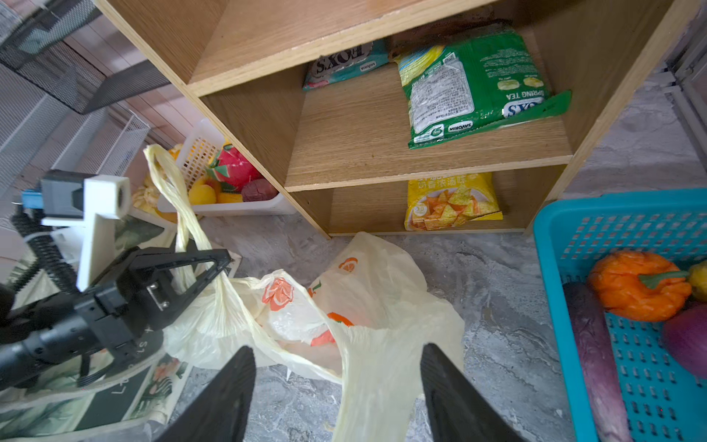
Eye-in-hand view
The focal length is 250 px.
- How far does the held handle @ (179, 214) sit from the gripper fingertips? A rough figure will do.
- 8 inches
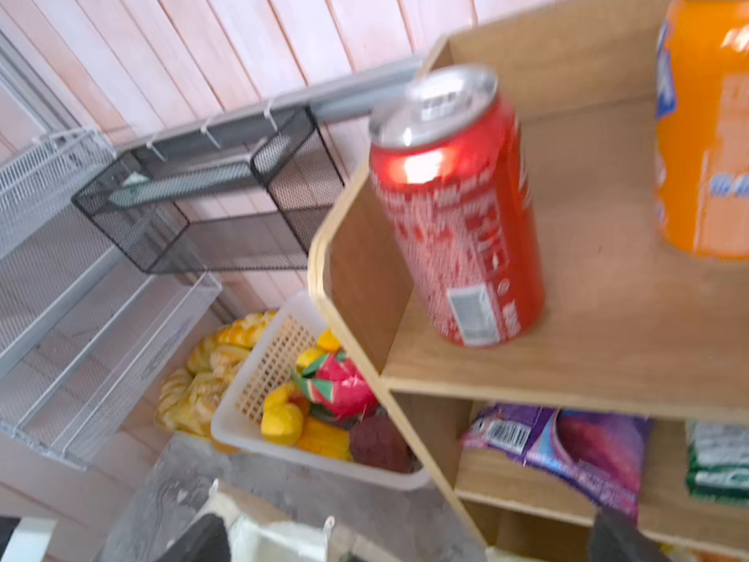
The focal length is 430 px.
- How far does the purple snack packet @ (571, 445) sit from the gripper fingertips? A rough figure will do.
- 9 inches
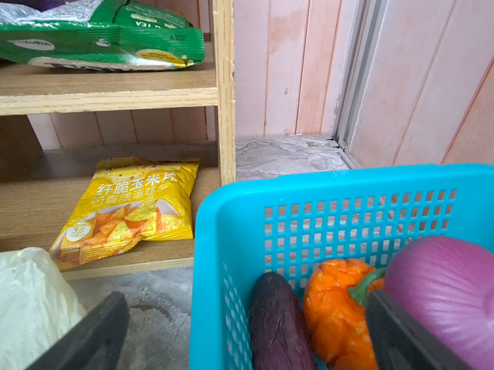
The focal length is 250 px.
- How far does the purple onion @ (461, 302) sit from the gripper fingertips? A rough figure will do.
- 5 inches
